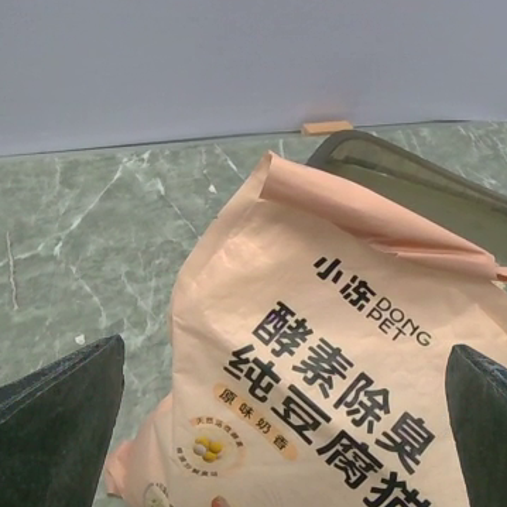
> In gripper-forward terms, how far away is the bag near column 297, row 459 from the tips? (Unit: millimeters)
That'd be 31 mm.
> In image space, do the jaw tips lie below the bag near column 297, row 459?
No.
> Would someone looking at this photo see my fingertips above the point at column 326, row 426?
Yes.
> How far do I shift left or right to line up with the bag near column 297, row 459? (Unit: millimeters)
1 mm to the right, more or less.
